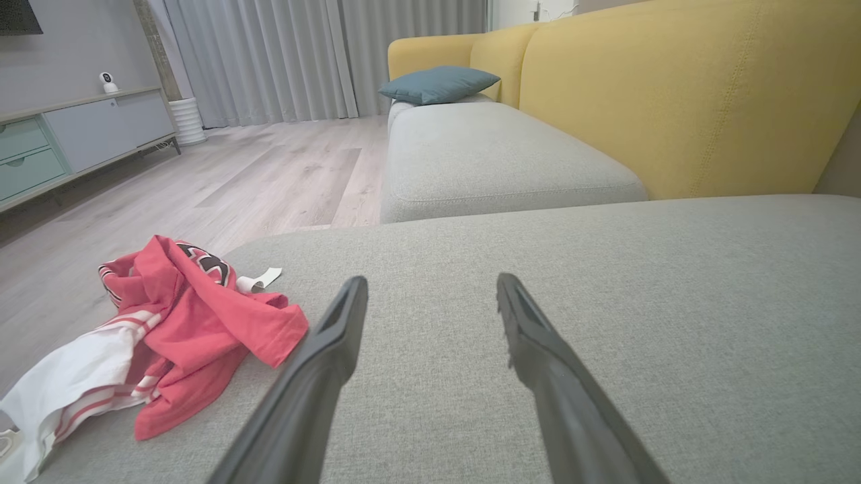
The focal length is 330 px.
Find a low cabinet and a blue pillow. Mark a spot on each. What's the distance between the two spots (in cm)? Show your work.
Low cabinet: at (81, 134), depth ≈ 173.0 cm
Blue pillow: at (436, 85), depth ≈ 160.0 cm
Gap across the image ≈ 199.0 cm
Depth gap = 173.0 − 160.0 = 13.0 cm
Total distance = √(gap across the image² + depth gap²) = √(199.0² + 13.0²) = 199.4 cm
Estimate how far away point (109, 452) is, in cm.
21.9
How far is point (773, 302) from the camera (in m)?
0.278
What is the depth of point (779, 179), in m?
0.603
